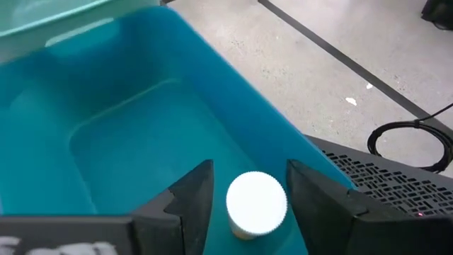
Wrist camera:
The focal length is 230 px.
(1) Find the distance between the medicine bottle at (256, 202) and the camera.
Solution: Roughly 9.3 cm
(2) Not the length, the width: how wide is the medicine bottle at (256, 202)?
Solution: Roughly 2.5 cm
